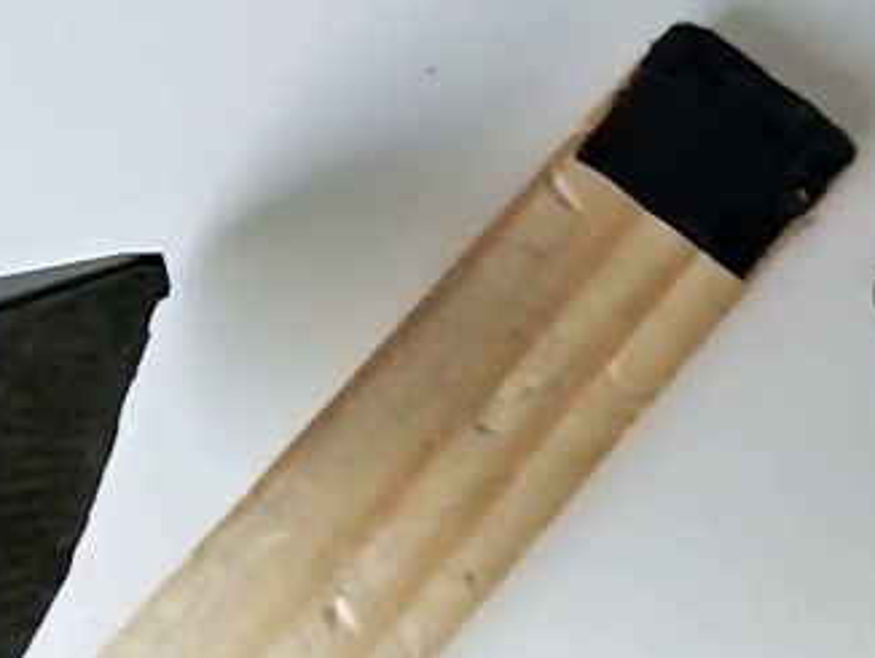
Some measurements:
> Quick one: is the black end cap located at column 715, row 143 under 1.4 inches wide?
Yes.
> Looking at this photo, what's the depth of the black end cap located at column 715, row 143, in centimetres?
Around 9.6 centimetres.
